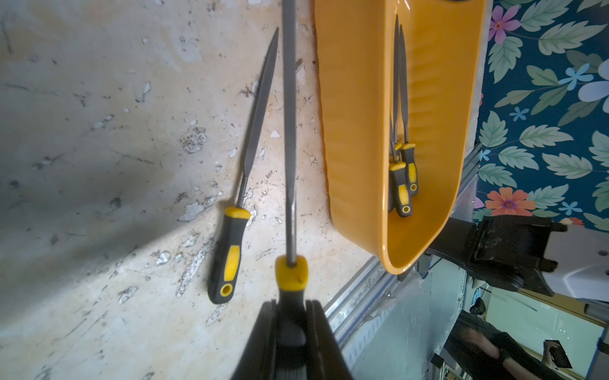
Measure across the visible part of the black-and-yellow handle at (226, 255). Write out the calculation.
True size ≈ 1.7 cm
Opposite edges: (215, 253), (240, 258)
Size in the image = √((240 − 215)² + (258 − 253)²) = 25 px
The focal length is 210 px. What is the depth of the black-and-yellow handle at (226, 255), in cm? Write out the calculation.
Distance from the camera = focal length × true size / size in the image = 210 × 1.7 / 25 = 14.3 cm
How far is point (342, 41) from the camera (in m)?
0.138
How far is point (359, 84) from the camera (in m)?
0.134
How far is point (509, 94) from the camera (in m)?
0.457
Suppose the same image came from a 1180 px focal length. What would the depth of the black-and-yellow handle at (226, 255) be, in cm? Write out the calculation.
Distance from the camera = focal length × true size / size in the image = 1180 × 1.7 / 25 = 80.2 cm
